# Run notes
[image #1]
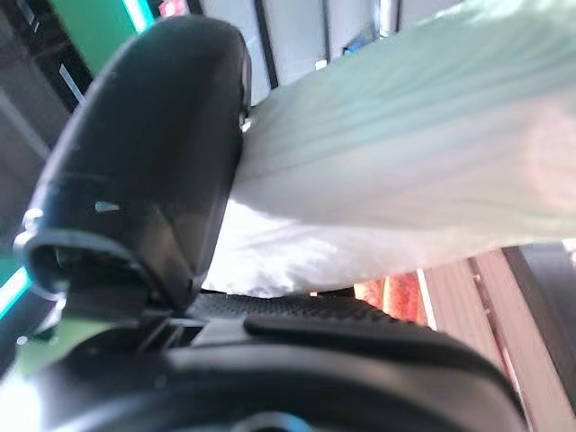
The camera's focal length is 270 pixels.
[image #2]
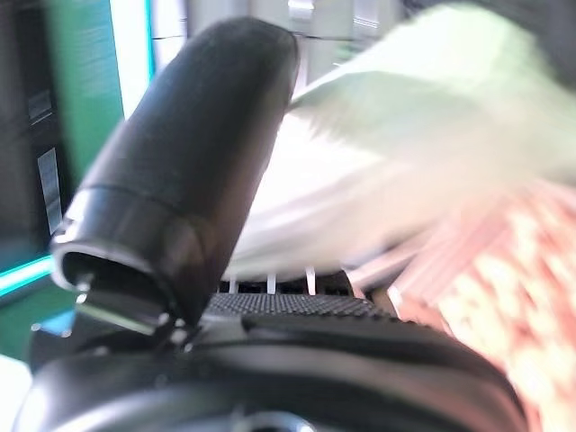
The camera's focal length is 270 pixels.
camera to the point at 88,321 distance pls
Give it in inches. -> 1.9
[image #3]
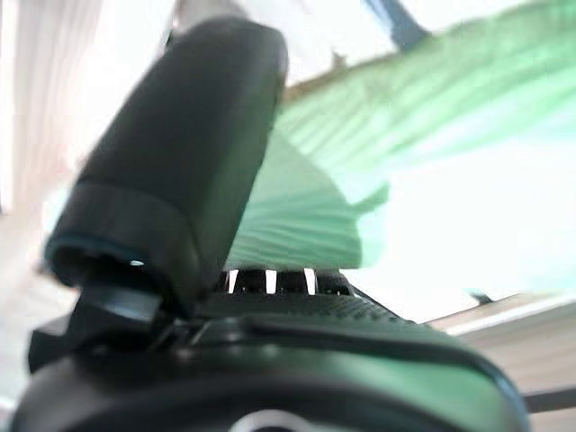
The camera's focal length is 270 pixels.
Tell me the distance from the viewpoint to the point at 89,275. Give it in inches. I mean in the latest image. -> 2.0
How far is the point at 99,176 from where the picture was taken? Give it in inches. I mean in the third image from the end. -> 2.0
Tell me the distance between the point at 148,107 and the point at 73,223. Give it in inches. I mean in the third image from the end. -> 1.1
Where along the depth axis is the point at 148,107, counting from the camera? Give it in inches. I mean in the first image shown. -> 2.3
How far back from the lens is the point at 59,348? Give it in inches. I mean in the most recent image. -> 1.9
